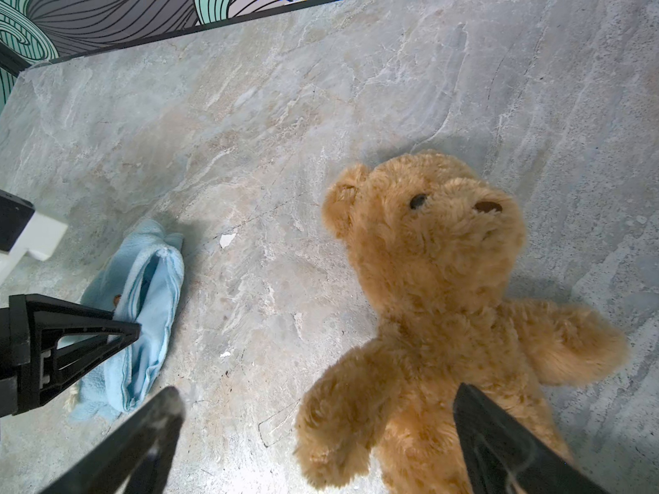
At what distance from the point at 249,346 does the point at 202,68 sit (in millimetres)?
371

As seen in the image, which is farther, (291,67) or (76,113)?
(76,113)

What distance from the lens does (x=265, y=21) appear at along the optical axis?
1.263ft

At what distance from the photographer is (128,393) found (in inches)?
10.43

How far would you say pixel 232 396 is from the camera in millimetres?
259

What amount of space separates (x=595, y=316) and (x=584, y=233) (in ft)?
0.240

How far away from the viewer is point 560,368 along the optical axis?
0.180 m

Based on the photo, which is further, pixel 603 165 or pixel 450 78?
pixel 450 78

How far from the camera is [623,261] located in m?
0.218

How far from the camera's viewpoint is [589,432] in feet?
0.648

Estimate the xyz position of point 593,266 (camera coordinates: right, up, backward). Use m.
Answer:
(0.200, -0.013, -0.221)

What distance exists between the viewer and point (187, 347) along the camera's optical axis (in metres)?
0.282

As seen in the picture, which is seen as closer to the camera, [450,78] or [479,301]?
[479,301]

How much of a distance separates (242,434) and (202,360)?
7.6 centimetres

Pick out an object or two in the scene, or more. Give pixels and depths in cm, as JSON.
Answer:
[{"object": "teddy bear", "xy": [436, 274], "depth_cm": 15.9}]

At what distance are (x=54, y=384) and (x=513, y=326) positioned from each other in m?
0.328

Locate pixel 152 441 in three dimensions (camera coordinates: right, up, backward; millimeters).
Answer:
(-50, -51, -77)

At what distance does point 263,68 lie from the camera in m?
0.361
